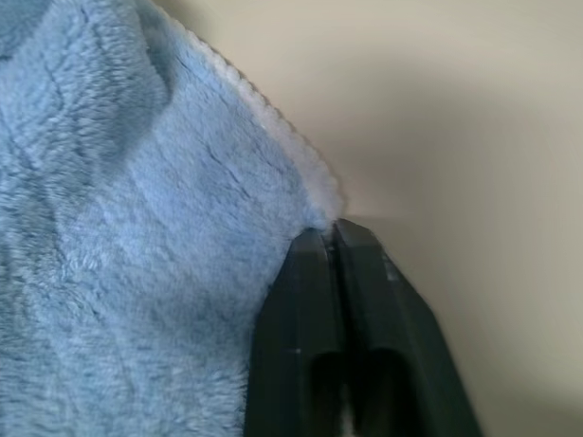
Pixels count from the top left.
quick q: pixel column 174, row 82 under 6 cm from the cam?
Nope.

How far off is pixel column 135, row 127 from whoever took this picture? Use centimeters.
9.4 cm.

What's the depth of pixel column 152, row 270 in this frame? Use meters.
0.087 m.

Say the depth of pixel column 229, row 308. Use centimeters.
8.3 cm.

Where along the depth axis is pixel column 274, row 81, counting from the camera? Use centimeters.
10.1 cm.

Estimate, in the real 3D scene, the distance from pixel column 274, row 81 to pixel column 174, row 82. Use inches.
1.1 in.

